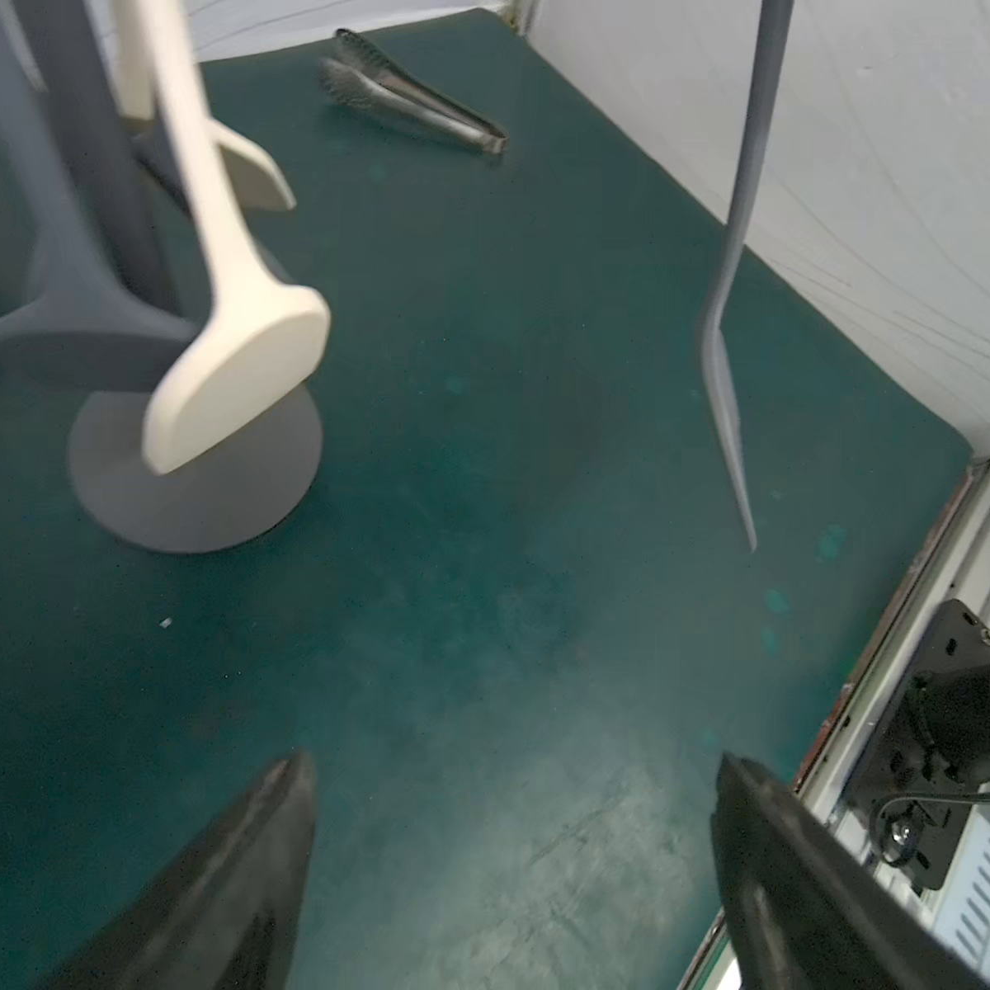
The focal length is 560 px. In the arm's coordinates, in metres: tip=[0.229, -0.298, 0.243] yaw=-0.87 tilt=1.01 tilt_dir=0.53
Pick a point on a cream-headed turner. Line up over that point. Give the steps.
Cream-headed turner: at (256, 352)
Going straight down, the gripper lands at: (400, 807)
Gap right in the image: about -0.078 m
Gap up in the image: about 0.135 m
Image right, in the arm's axes = (cos(yaw), sin(yaw)) = (cos(-0.87), sin(-0.87)) = (0.645, -0.764)
Image up, in the arm's axes = (-sin(yaw), cos(yaw)) = (0.764, 0.645)
Move = gap right * image right + gap up * image up = -0.078 * (0.645, -0.764) + 0.135 * (0.764, 0.645) = (0.053, 0.147) m
New position = tip + move = (0.229, -0.298) + (0.053, 0.147) = (0.282, -0.151) m
Length of the move = sqrt(0.053^2 + 0.147^2) = 0.156 m
Lined up already (within 0.02 m)? 0.156 >= 0.02, so no
